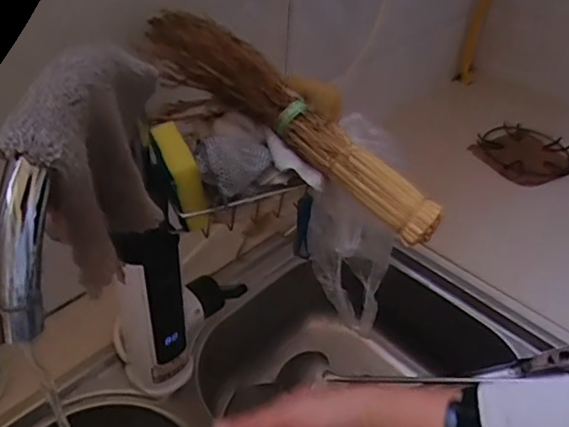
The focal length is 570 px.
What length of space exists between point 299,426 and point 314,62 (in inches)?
32.12

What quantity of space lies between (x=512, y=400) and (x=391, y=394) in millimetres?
78

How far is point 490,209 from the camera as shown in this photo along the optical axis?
3.233 feet

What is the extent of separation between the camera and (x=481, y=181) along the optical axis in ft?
3.093

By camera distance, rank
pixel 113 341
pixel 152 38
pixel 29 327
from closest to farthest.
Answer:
pixel 29 327, pixel 152 38, pixel 113 341

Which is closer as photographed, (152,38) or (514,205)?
(152,38)

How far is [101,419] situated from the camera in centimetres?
65.0

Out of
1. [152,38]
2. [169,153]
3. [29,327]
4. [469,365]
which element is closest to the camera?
[29,327]

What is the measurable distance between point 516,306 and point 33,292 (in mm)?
563

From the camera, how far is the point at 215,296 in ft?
1.900

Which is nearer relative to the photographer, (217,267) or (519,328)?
(519,328)

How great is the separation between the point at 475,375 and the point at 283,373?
232mm

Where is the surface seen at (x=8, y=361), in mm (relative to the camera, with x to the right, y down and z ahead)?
(-270, 145, 572)

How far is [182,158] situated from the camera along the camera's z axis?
1.401 ft

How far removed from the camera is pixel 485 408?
364 mm

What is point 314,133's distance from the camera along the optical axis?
0.442m

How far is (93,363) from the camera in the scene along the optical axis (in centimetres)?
61.0

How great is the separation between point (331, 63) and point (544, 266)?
1.877 ft

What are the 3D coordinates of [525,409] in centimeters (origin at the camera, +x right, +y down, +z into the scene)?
(15.0, 12.2, 35.2)

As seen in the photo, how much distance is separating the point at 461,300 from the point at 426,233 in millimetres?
307

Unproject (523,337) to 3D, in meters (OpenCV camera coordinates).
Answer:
(0.277, 0.144, 0.652)

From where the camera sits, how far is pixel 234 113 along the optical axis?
0.471m

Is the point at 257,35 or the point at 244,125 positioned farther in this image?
the point at 257,35
